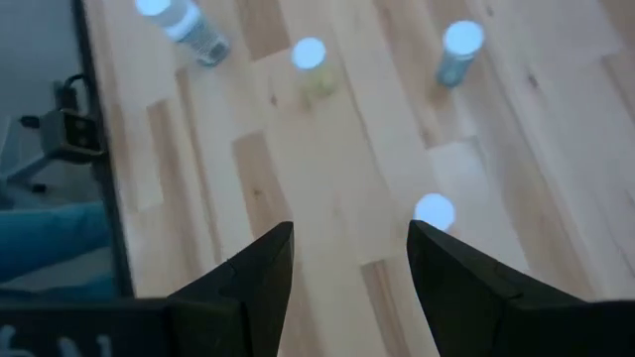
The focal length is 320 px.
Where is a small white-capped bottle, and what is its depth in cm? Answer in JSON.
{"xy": [463, 38], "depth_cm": 23.2}
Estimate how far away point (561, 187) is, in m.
0.261
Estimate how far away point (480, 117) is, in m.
0.281
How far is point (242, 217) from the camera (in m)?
0.317
